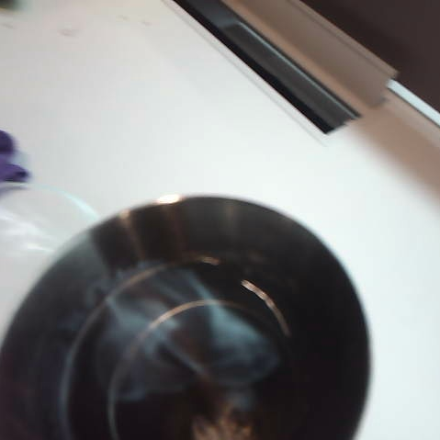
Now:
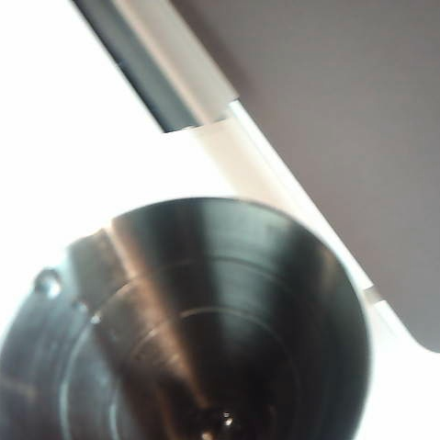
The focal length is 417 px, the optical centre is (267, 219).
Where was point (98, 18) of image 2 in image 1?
[236, 45]
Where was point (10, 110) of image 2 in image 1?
[184, 149]
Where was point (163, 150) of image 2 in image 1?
[327, 150]
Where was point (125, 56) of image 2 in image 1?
[268, 71]
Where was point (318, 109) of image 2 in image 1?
out of view
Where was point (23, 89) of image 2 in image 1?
[190, 127]
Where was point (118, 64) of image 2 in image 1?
[264, 81]
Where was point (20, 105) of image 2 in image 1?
[191, 141]
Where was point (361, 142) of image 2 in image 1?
out of view
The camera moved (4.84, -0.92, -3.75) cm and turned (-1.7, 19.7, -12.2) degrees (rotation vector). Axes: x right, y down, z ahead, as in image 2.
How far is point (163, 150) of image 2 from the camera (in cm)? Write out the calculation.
In image 1: (327, 150)
Lens distortion: small
Without the rotation = (327, 150) rotated by (1.7, -19.7, 12.2) degrees = (198, 136)
Parallax in x = 198 - 163 = 35 px
Pixels from centre = 198 - 267 = -69 px
Depth = (focal length * move right - pixels from centre * move ahead) / parallax = (417 * 4.84 - (-69) * (-3.75)) / 35 = (2018.28 - 258.75) / 35 = 1759.53 / 35 = 50.3 cm
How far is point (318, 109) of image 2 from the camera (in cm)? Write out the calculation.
In image 1: out of view, so can't triangulate
Estimated depth ≈ 51.4 cm
